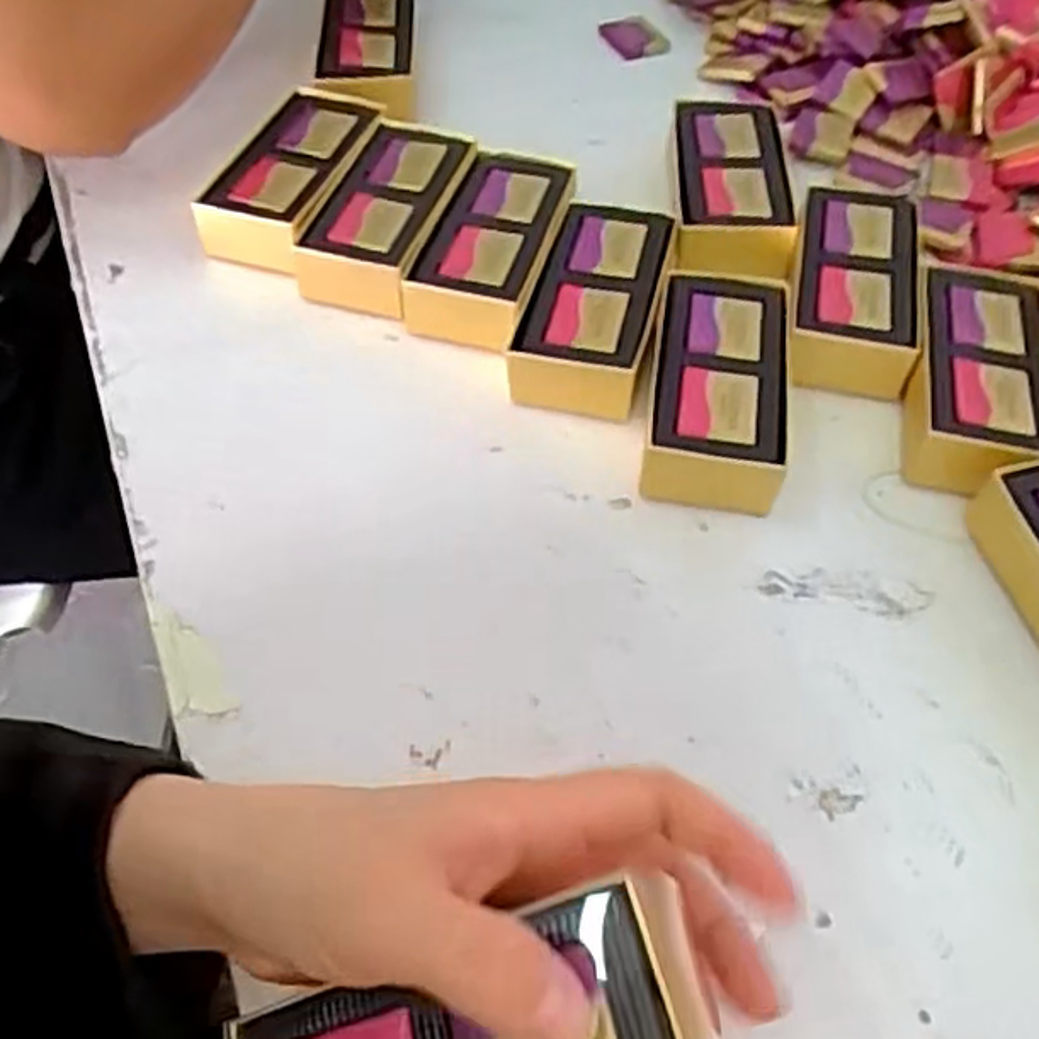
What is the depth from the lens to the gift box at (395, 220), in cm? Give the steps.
Edges: (419, 126), (336, 308)
Physical span across the line of sight: about 10.1 cm
Apparent span = sqrt((419 - 336)^2 + (308 - 126)^2) = 200 px
Focal length: about 1030 px
Depth = focal length * physical span / apparent span = 1030 * 10.1 / 200 = 52.0 cm
